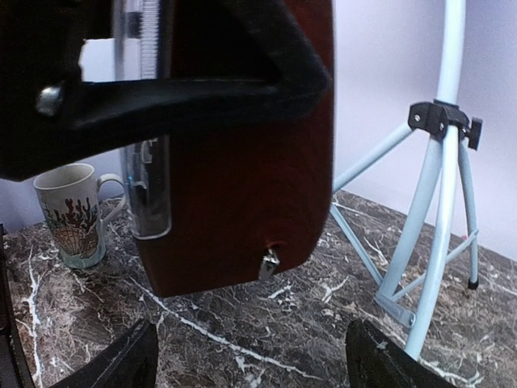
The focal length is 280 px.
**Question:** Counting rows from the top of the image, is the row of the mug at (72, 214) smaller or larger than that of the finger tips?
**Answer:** The row number is smaller for the mug at (72, 214).

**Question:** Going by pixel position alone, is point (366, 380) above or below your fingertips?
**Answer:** In the camera image, point (366, 380) is below the fingertips.

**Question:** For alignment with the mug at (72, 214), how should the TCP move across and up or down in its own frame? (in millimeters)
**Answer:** The gripper should go 236 millimeters left and 71 millimeters down.

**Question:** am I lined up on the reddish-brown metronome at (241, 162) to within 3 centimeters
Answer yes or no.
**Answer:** no

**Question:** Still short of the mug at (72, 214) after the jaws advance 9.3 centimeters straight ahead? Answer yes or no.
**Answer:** yes

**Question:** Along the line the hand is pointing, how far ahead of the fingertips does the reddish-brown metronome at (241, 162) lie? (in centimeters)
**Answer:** Looks like 2.2 centimeters.

